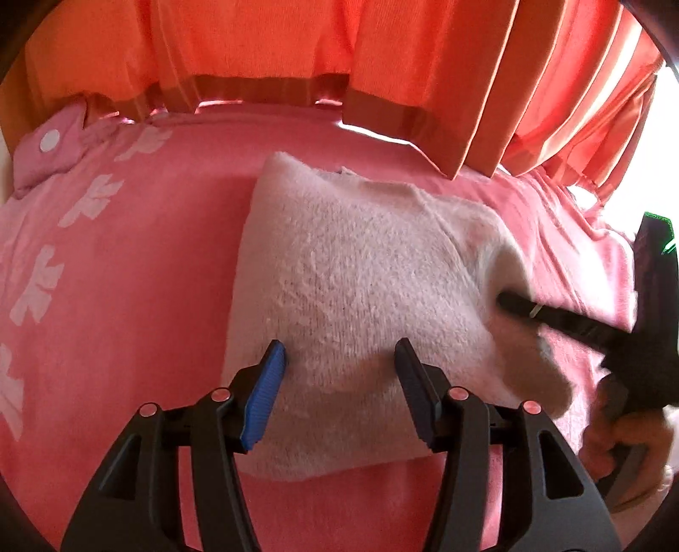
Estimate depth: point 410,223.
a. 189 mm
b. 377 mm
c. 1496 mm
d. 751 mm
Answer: a
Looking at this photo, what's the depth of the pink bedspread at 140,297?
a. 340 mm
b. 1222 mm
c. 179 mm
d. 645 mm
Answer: c
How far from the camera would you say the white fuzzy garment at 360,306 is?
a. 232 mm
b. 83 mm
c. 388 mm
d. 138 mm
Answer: d
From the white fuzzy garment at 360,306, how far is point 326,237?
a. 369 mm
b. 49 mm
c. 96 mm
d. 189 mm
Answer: b
